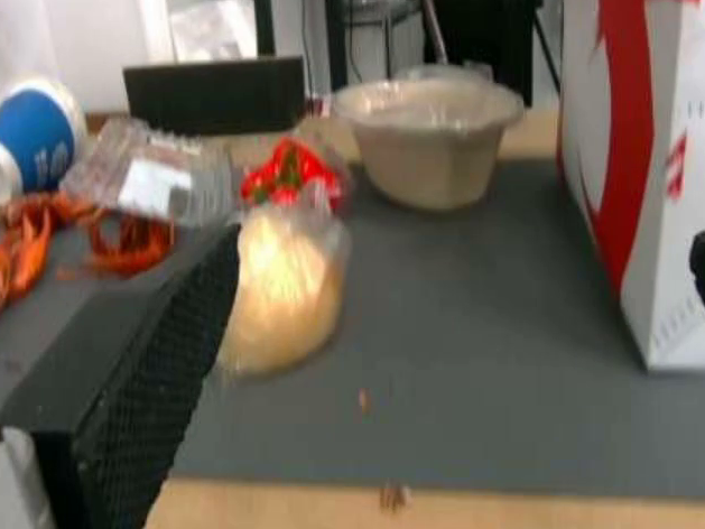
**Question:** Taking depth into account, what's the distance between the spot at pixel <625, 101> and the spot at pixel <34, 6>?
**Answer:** Around 0.918 m, point to point.

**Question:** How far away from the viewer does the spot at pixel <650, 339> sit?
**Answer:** Roughly 0.221 m from the viewpoint.

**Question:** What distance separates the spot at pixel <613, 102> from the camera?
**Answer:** Roughly 0.255 m from the viewpoint.

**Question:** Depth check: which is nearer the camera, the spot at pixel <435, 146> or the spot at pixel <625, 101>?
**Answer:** Pretty sure it's the spot at pixel <625, 101>.

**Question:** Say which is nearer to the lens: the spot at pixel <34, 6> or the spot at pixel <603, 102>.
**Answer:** Should be the spot at pixel <603, 102>.

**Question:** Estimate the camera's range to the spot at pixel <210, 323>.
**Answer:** Around 0.107 m.

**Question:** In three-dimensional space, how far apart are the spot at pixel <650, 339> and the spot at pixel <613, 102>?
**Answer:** Estimated: 0.091 m.

